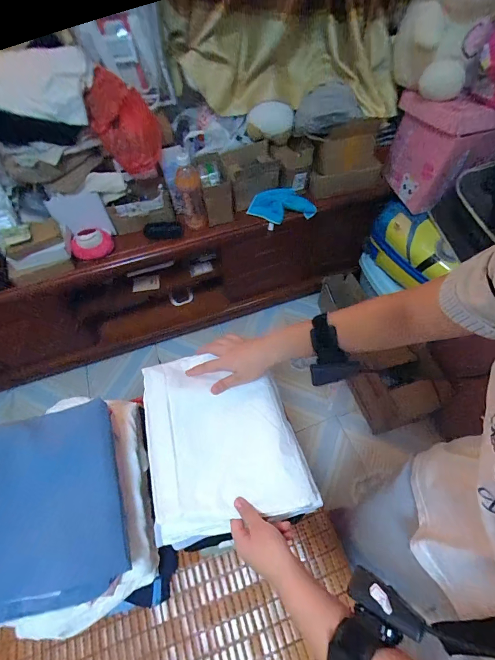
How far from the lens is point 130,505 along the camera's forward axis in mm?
543

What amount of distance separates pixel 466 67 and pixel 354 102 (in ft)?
0.861

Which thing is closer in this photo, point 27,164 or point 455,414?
point 27,164

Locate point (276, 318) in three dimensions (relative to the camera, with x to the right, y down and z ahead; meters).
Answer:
(0.139, -0.057, 1.541)

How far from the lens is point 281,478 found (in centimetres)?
47.6

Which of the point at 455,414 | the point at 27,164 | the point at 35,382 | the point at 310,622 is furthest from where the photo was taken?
the point at 35,382

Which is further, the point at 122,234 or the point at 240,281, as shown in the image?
the point at 240,281

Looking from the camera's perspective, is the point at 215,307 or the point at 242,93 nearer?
the point at 242,93

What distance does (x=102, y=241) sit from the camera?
0.924 m

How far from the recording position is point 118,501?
20.40 inches

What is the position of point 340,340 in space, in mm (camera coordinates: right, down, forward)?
(130, 14, 454)

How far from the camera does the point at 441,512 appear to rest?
38.8 centimetres

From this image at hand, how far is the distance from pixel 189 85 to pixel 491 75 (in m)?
0.737

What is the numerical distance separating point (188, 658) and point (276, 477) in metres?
0.378

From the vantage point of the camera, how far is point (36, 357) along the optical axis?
130.2cm

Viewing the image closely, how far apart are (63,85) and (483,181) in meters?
1.067

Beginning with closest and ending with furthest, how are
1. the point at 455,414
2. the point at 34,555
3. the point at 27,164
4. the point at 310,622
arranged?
the point at 310,622 → the point at 34,555 → the point at 27,164 → the point at 455,414

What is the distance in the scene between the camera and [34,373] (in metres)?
1.342

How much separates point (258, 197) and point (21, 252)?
2.236ft

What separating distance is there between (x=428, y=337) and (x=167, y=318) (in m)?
1.142

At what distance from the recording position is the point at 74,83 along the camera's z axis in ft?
2.459

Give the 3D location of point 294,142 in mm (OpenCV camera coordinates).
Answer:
(135, -537, 924)

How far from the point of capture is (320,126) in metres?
0.889
